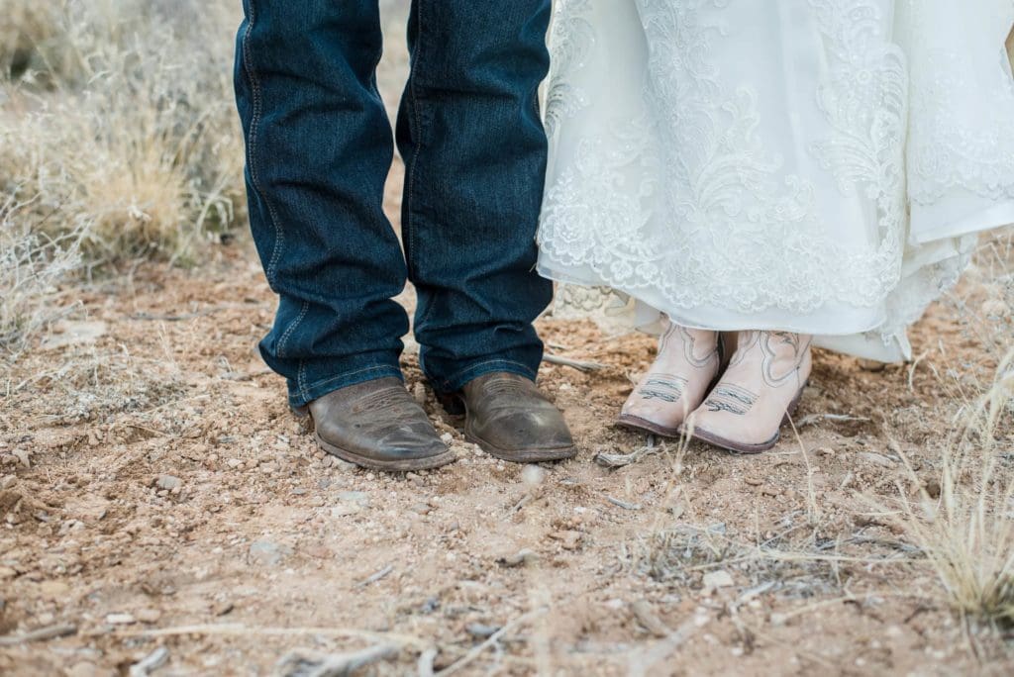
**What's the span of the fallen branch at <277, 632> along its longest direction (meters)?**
Roughly 0.355 m

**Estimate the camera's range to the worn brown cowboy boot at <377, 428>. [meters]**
Roughly 2.059 m

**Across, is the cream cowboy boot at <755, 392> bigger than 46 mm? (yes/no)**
Yes

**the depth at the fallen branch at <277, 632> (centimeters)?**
Roughly 167.6 cm

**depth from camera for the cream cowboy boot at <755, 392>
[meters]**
Roughly 2.136 m

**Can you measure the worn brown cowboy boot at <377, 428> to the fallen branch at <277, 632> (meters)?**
Roughly 0.444 m

